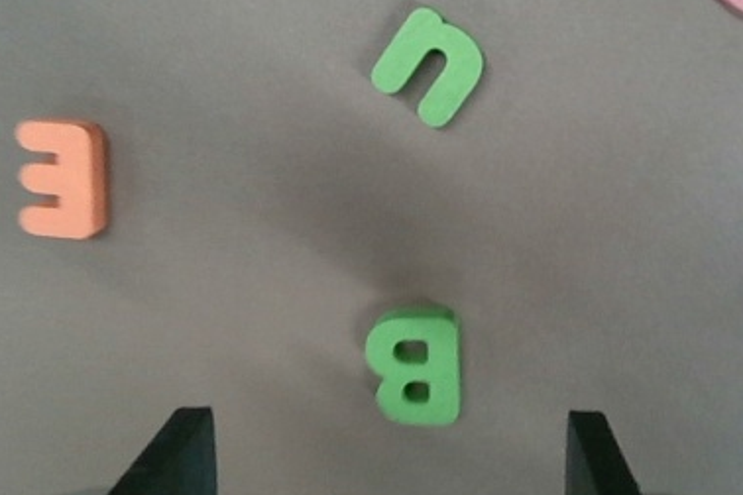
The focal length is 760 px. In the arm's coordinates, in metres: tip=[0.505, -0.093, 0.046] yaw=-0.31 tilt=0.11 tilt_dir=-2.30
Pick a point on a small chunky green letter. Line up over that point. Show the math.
Small chunky green letter: at (415, 342)
Going straight down, the gripper lands at: (406, 374)
Error right in the image: about 0.003 m
Error up in the image: about 0.008 m
Image right, in the arm's axes = (cos(yaw), sin(yaw)) = (cos(-0.31), sin(-0.31)) = (0.952, -0.305)
Image up, in the arm's axes = (-sin(yaw), cos(yaw)) = (0.305, 0.952)
Move = error right * image right + error up * image up = 0.003 * (0.952, -0.305) + 0.008 * (0.305, 0.952) = (0.005, 0.007) m
New position = tip + move = (0.505, -0.093) + (0.005, 0.007) = (0.510, -0.086) m
Distance to move = sqrt(0.005^2 + 0.007^2) = 0.009 m
Lined up to begin with (within 0.02 m)? 0.009 < 0.02, so yes
